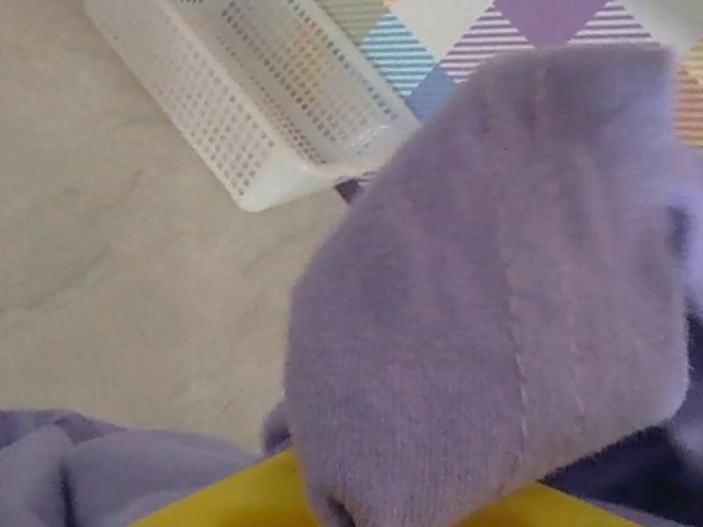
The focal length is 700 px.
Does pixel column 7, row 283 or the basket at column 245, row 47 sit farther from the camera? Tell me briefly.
The basket at column 245, row 47 is the farther one.
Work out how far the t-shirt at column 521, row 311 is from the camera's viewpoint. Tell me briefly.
It's 73 mm away.
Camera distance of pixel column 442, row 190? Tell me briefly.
It's about 77 mm away.
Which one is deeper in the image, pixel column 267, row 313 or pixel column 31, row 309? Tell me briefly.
Probably pixel column 267, row 313.
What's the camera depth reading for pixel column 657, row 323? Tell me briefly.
76 mm or so.
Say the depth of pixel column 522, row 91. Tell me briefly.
Pixel column 522, row 91 sits about 81 mm away.
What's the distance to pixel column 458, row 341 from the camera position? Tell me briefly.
Approximately 72 mm.
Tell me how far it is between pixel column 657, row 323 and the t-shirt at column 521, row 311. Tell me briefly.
roughly 16 mm
